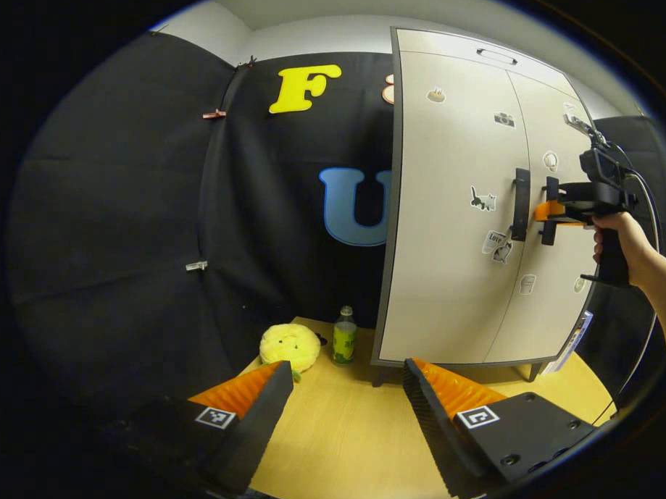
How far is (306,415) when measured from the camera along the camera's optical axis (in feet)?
1.35

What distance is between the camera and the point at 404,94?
13.35 inches

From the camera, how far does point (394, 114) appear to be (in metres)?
0.35

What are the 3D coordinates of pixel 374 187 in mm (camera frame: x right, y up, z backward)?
(142, 249, -775)

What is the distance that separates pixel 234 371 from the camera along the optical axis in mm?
987

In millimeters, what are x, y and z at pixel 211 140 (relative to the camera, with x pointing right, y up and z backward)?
(-521, 527, -786)

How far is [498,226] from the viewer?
1.131 feet

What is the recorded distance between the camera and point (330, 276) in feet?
2.86

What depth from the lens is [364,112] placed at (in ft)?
2.39

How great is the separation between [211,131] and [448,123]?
3.021 feet

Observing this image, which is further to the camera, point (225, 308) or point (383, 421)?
point (225, 308)

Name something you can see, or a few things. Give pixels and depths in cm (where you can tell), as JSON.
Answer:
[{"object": "black cloth wall", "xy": [123, 230]}, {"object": "small green-labelled bottle", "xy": [345, 336], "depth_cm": 58.6}, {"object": "yellow plush toy", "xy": [289, 346], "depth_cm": 56.1}, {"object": "wooden table", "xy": [348, 439]}]

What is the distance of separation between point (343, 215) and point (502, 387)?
84.9 centimetres

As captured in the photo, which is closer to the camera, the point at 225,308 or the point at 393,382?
the point at 393,382

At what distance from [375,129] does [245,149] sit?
0.51 meters

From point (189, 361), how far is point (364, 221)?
39.17 inches

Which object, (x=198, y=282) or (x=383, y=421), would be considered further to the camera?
(x=198, y=282)

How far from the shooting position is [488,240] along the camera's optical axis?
35.7 cm
